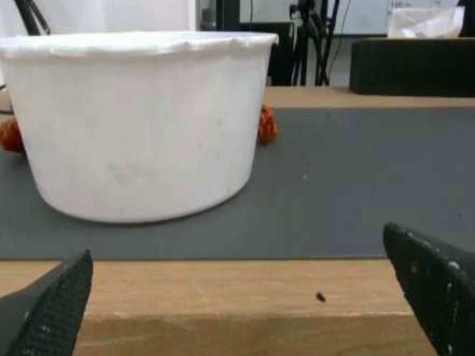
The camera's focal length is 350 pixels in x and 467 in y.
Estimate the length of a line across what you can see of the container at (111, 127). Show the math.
True size ≈ 17.4 cm
Edge pixels: (20, 130), (258, 124)
Size in pixels = √((258 - 20)² + (130 - 124)²) = 238 px
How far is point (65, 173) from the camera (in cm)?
23.8
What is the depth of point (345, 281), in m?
0.195
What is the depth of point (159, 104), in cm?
20.9
